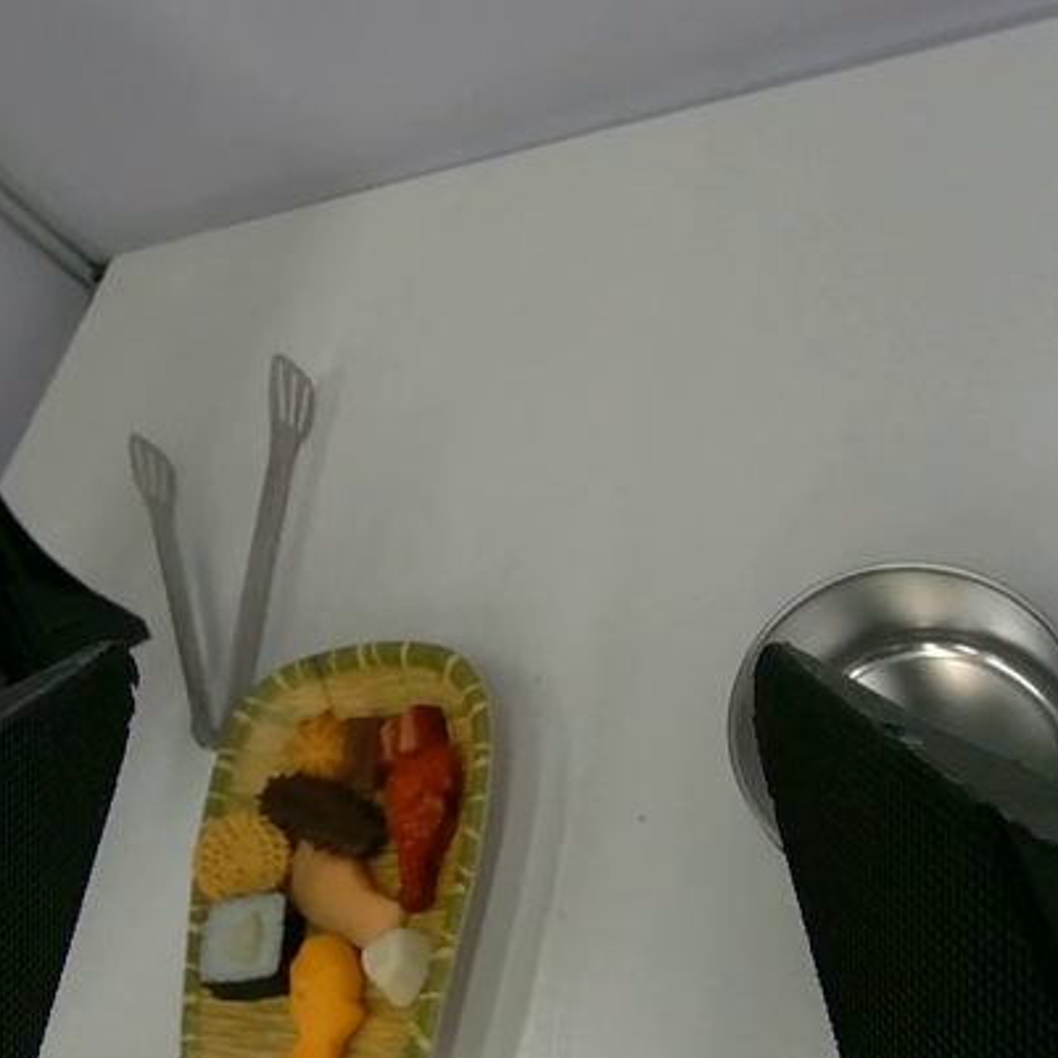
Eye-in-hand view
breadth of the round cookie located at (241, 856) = 4.6 cm.
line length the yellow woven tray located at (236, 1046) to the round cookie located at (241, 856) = 8.4 cm.
